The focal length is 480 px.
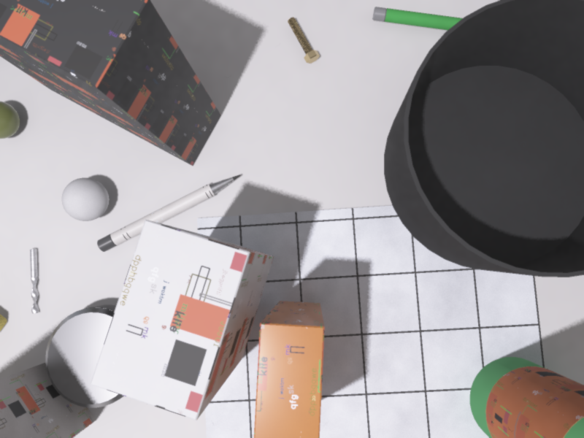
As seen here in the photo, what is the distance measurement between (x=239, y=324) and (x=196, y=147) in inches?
7.30

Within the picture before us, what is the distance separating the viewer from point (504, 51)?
419mm

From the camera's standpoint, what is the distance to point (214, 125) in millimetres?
457

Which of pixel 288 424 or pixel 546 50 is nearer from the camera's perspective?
pixel 288 424

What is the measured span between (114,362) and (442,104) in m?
0.352

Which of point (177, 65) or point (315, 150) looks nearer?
point (177, 65)

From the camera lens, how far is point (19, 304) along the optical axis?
1.484ft

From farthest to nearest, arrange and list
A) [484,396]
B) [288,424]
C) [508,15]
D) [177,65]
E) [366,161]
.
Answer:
[366,161] > [484,396] > [508,15] > [177,65] > [288,424]

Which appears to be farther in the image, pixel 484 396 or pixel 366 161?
pixel 366 161

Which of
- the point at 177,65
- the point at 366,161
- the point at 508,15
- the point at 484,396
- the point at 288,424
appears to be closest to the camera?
the point at 288,424

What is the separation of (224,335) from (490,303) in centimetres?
27.0

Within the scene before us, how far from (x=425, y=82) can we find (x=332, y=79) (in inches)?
3.44

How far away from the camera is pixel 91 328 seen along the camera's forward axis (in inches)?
16.23

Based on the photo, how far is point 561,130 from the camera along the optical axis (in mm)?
439

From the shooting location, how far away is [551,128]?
44.0 cm

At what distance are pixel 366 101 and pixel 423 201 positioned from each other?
0.530 ft

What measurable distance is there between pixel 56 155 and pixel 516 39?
42.9 cm

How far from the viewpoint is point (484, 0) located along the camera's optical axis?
0.461 meters

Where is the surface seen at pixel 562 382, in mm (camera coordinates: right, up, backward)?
(188, -114, -333)

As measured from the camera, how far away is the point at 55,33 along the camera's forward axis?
0.256m

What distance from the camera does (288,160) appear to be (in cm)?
45.4

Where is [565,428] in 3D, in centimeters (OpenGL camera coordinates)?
(16.0, -12.3, -28.1)

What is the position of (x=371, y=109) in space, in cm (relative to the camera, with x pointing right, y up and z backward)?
(7.5, 10.4, -45.5)
